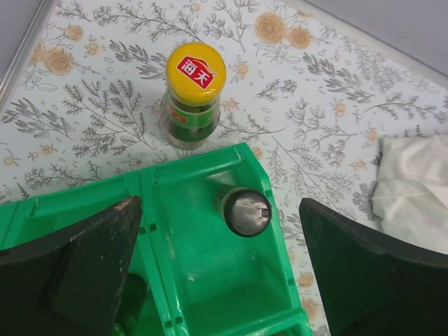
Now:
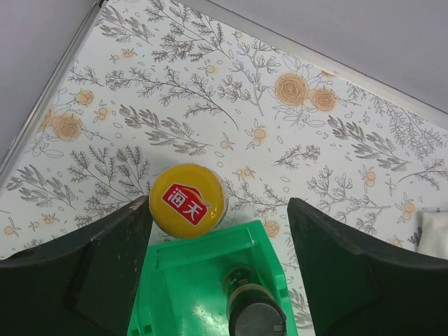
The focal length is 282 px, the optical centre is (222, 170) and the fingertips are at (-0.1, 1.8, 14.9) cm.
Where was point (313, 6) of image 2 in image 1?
out of view
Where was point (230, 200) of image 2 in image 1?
[218, 129]
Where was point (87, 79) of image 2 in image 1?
[75, 14]
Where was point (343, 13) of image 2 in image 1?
out of view
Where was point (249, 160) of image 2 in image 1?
[233, 92]
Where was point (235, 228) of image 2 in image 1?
[223, 149]
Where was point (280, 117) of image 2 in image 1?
[260, 54]
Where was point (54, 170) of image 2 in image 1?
[49, 103]
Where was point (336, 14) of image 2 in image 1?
out of view
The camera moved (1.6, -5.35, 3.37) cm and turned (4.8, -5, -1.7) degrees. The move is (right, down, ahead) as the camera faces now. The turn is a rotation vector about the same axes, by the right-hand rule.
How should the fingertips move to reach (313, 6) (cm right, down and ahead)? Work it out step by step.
Same point in image 1: out of view, so can't triangulate
Depth by eye ≈ 29.1 cm
Right of the camera ≈ 9.5 cm
Down from the camera ≈ -17.1 cm
From the fingertips = (right, down, depth) − fingertips = (9.5, -17.1, 29.1) − (-0.1, 1.8, 14.9) = (9.6, -18.9, 14.2) cm
Is that point where the fingertips would close? no
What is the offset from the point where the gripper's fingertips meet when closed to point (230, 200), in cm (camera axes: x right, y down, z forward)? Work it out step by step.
Same point in image 1: (218, 129)
Lens distortion: small
With the camera's turn undone = (218, 129) rotated by (-4.8, 5, 1.7) degrees = (243, 153)
Disparity in y = 153 − 200 = -47 px
Pixels from centre = 153 − 170 = -17 px
Depth = (focal length × move down − pixels from centre × move ahead) / disparity = (282 × (-5.35) − (-17) × 3.37) / (-47) = (-1508.7 − (-57.29)) / (-47) = -1451.41 / (-47) = 30.9 cm
Right of the camera = (x − centre x) × depth / focal length = (230 − 222) × 30.9 / 282 = 0.9 cm
Down from the camera = (y − centre y) × depth / focal length = (200 − 170) × 30.9 / 282 = 3.3 cm
From the fingertips = (right, down, depth) − fingertips = (0.9, 3.3, 30.9) − (-0.1, 1.8, 14.9) = (1.0, 1.5, 16.0) cm
Is that point where the fingertips would close? no
